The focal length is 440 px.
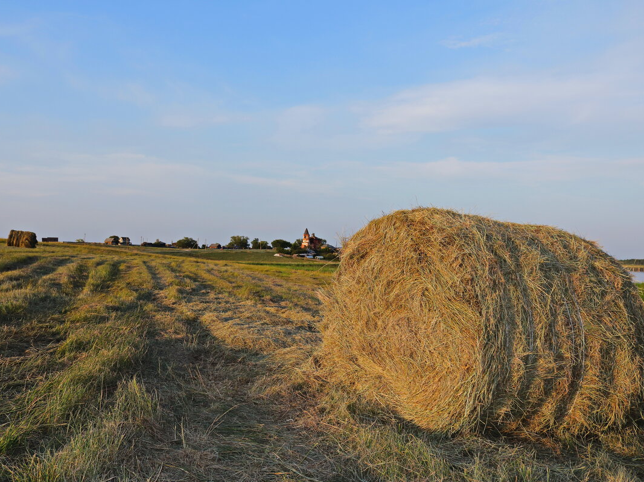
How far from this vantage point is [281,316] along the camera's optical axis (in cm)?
1025

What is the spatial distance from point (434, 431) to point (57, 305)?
312 inches

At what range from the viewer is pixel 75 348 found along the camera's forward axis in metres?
6.03

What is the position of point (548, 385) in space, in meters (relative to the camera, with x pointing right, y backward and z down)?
(2.31, -4.49, 1.48)

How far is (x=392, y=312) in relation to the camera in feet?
17.9

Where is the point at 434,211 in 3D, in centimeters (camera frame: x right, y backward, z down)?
(134, -522, -35)

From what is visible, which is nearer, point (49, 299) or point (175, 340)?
point (175, 340)

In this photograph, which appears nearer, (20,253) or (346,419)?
(346,419)

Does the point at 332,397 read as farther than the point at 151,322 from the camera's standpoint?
No

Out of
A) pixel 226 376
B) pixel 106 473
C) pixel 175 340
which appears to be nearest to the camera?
pixel 106 473

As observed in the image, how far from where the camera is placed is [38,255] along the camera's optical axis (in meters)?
21.1

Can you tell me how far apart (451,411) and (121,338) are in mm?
4773

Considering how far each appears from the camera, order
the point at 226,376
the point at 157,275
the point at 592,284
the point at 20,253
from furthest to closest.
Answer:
the point at 20,253 > the point at 157,275 > the point at 226,376 > the point at 592,284

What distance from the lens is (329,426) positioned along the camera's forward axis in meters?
4.35

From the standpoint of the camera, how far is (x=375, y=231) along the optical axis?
5.82m

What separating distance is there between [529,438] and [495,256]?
1926mm

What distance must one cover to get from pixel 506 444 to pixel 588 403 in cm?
107

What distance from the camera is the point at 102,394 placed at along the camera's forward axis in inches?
180

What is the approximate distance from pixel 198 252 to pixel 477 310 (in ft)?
194

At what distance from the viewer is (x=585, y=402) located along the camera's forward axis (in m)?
4.56

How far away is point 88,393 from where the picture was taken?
447cm

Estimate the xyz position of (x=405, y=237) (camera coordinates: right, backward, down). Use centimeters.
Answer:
(102, -530, -5)

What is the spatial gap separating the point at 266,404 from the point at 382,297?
1.92m
